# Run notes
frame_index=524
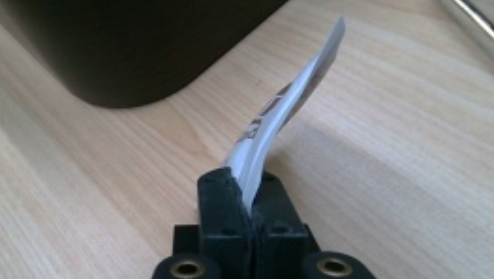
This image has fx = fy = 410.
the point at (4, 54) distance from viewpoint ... 0.210 metres
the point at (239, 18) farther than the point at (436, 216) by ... 0.043 metres
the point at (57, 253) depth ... 0.143 metres
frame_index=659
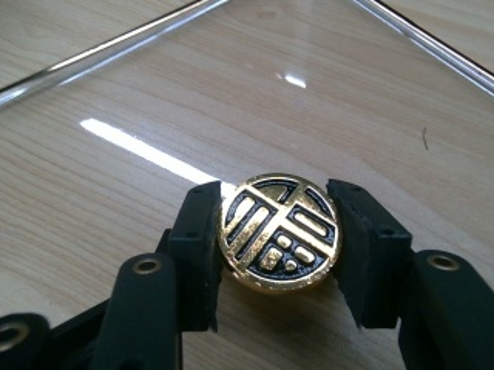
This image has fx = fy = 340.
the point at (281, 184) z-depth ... 0.086 metres
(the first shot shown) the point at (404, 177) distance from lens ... 0.143 metres
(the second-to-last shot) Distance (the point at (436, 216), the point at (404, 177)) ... 0.016 metres
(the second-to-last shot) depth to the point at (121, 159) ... 0.162 metres
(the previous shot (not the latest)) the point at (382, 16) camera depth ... 0.184 metres
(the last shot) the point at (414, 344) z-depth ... 0.065 metres
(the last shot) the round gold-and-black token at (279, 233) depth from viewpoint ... 0.081 metres
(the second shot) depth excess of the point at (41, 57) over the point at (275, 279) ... 0.085 metres
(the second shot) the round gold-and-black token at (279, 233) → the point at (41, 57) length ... 0.153 metres
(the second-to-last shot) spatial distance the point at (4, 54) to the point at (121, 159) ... 0.107 metres
